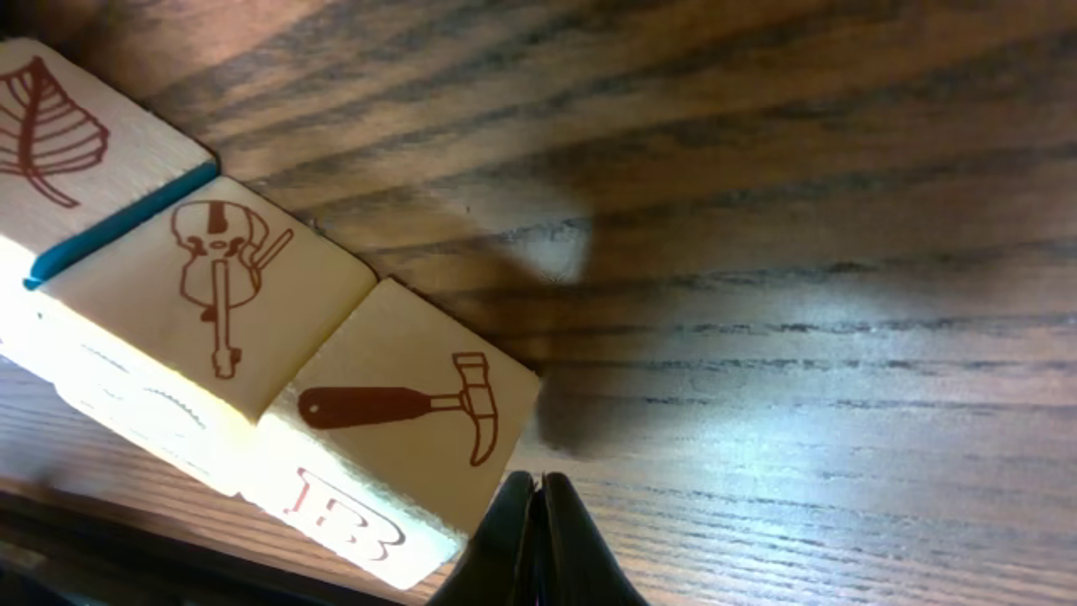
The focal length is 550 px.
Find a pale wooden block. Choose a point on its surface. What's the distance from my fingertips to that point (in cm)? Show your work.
Where the fingertips would meet: at (532, 501), depth ≈ 9.5 cm
Pale wooden block: at (391, 426), depth ≈ 7.3 cm
Ahead = object depth - fingertip depth = 7.3 - 9.5 = -2.2 cm
Right of the fingertips ≈ -1.9 cm
Down from the fingertips ≈ -1.8 cm
Straight-line distance = √(ahead² + right² + down²) = √((-2.2)² + (-1.9)² + (-1.8)²) = 3.4 cm
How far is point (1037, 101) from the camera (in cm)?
4.7
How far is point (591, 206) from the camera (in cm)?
6.8
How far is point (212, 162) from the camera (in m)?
0.082
